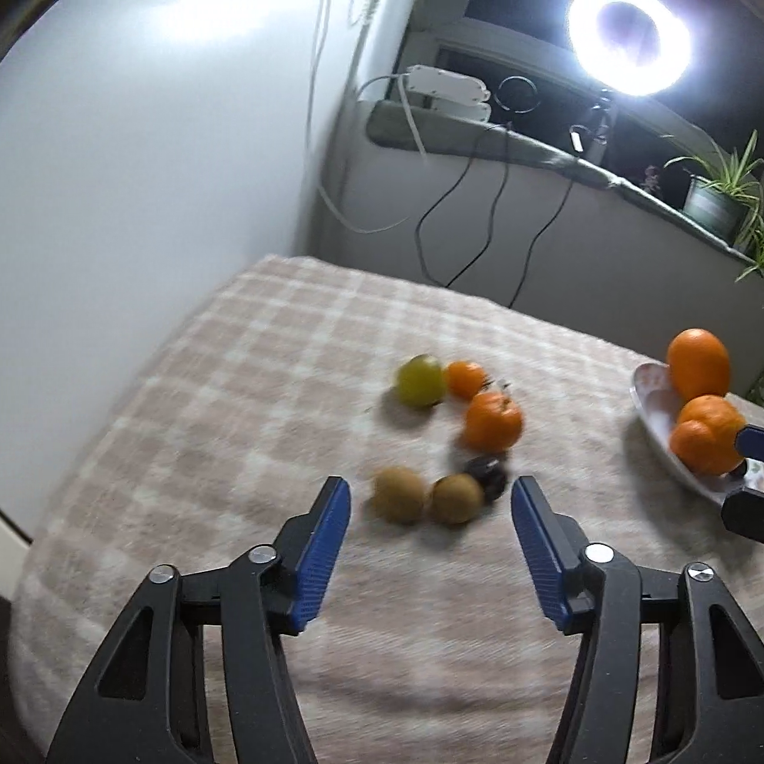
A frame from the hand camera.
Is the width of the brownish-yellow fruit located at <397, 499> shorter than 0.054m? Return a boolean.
true
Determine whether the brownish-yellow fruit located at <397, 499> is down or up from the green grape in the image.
down
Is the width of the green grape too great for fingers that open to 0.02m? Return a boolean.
true
